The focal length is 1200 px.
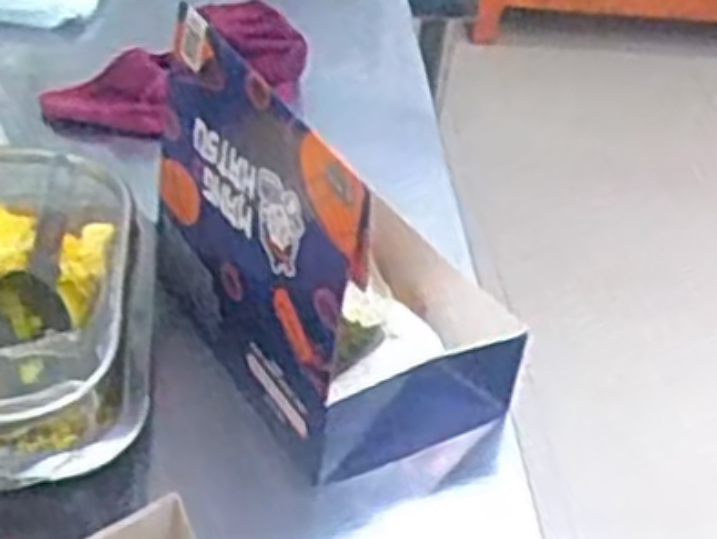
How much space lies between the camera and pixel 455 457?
591 millimetres

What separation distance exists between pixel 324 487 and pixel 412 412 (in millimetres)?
52

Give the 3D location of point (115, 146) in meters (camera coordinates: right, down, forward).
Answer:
(-0.157, -0.080, 0.771)

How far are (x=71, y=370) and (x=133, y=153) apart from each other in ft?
0.88

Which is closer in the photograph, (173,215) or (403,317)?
(403,317)

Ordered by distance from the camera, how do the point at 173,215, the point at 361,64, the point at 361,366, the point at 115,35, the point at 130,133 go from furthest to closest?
the point at 361,64 > the point at 115,35 > the point at 130,133 > the point at 173,215 > the point at 361,366

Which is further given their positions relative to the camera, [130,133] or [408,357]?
[130,133]

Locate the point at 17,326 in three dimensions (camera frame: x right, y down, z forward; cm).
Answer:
(-16.4, 2.8, 57.1)

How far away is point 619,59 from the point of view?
112.19 inches

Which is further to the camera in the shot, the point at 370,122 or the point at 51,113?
the point at 370,122

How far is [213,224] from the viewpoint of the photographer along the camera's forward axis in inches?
22.63

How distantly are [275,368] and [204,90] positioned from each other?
0.441ft

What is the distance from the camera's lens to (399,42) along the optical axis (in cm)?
121.5

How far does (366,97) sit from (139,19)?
1.358 ft

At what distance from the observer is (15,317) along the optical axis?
0.57 m

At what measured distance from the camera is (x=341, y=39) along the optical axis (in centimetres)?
116.6

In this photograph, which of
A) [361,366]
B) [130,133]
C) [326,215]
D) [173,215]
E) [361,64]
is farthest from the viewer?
[361,64]

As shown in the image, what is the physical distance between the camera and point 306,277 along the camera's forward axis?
507 millimetres

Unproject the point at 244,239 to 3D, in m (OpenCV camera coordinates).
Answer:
(-0.052, -0.014, 0.551)

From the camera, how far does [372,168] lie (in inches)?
55.29

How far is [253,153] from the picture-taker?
524mm

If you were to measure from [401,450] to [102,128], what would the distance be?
0.32 metres

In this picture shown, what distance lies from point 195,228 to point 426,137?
0.82 m
